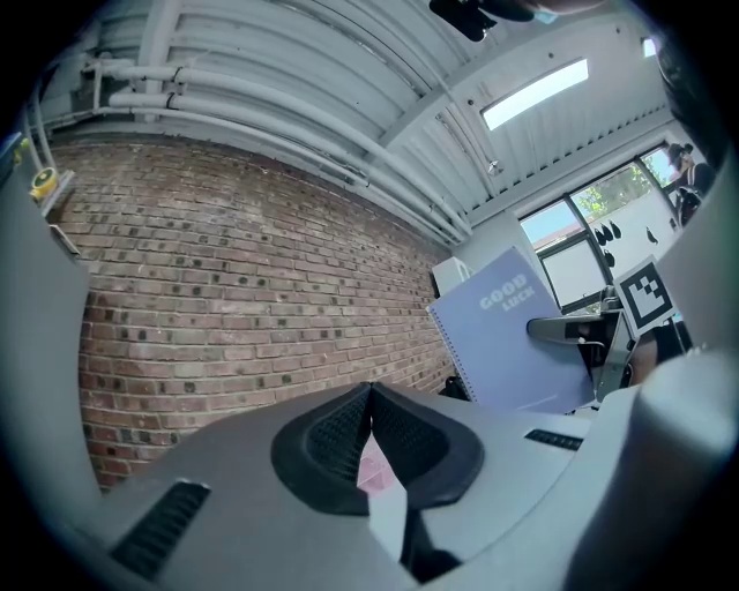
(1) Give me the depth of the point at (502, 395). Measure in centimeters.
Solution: 20.8 cm.
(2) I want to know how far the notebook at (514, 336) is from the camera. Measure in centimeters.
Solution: Estimated at 21.6 cm.
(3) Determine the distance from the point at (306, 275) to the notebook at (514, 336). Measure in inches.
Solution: Looks like 33.8 in.
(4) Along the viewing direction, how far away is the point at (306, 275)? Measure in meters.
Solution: That's 0.861 m.
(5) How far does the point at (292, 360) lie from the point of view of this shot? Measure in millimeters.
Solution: I'd say 675 mm.
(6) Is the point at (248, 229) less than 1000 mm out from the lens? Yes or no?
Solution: Yes
